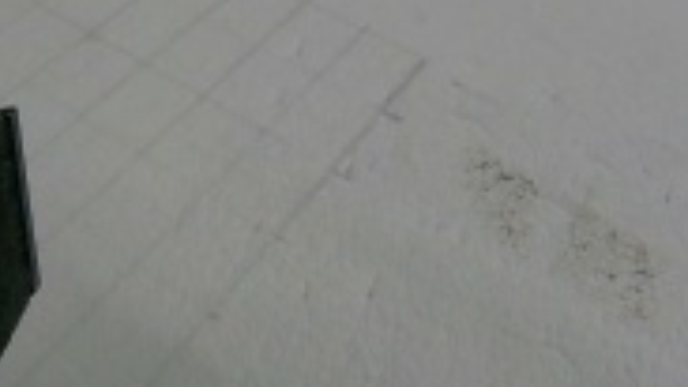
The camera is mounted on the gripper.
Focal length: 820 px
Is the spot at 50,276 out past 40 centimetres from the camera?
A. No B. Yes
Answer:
A.
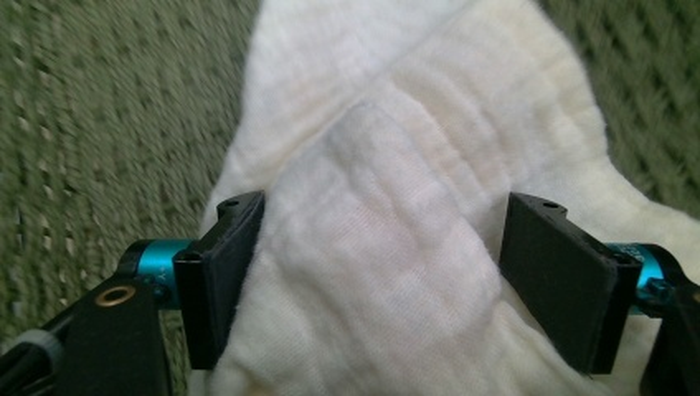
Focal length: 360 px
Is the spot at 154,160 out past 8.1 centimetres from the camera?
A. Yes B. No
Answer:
A.
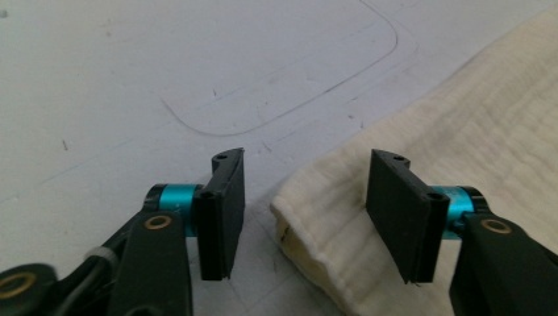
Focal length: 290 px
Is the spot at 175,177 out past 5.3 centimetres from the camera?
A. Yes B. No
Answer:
A.
